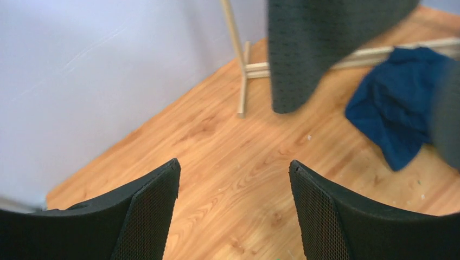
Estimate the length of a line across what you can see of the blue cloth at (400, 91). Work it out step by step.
Actual size: about 14.9 cm
Edge pixels: (376, 66), (429, 122)
Size in the image = sqrt((429 - 376)^2 + (122 - 66)^2) = 77 px
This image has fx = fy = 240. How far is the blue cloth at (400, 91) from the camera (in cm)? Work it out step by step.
Depth = focal length * actual size / size in the image = 240 * 14.9 / 77 = 46.4 cm
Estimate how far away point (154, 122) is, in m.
0.647
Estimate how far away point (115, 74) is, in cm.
53.1
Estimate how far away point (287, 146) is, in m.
0.510
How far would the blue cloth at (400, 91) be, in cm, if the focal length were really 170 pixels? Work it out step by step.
Depth = focal length * actual size / size in the image = 170 * 14.9 / 77 = 32.9 cm
